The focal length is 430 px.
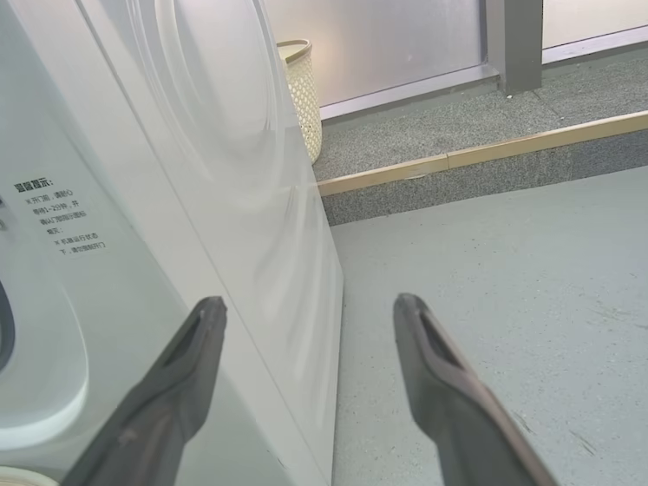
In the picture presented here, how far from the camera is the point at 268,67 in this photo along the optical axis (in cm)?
51.3

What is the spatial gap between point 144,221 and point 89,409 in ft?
0.666

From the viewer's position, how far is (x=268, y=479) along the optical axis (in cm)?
38.9

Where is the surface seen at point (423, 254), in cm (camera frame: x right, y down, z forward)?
(18.9, 2.3, 83.6)

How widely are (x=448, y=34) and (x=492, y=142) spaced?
0.380 metres

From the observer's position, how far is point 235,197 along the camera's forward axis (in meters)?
0.356

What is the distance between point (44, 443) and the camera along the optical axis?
38.1cm

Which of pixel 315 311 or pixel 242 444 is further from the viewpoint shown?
pixel 315 311

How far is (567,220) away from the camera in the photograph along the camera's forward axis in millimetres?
813

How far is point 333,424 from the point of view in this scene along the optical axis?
1.811 feet

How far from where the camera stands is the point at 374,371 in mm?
646

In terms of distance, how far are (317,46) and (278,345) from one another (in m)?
0.922

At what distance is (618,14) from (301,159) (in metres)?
0.937

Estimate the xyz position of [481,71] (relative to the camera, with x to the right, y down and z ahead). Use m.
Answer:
(0.392, -0.429, 1.086)

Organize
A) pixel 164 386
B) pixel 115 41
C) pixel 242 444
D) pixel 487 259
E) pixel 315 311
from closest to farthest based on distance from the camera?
pixel 164 386
pixel 115 41
pixel 242 444
pixel 315 311
pixel 487 259

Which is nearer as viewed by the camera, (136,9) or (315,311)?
(136,9)

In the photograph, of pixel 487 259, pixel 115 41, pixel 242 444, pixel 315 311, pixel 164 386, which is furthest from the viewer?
pixel 487 259

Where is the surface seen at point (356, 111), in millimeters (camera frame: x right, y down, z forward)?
(82, -341, 1121)

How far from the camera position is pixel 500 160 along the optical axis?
0.883 m

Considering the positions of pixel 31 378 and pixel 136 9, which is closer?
pixel 136 9

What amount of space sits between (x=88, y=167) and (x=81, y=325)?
123 millimetres

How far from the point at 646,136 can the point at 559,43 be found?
0.368 metres

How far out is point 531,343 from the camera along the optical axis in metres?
0.627
